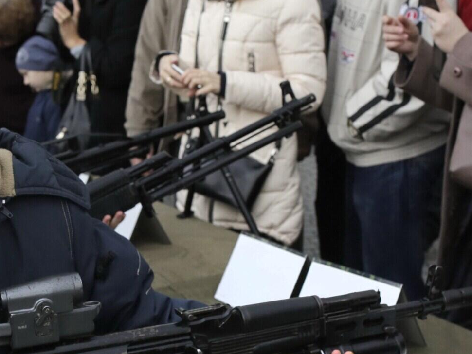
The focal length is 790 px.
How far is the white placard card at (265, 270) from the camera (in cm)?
236.7
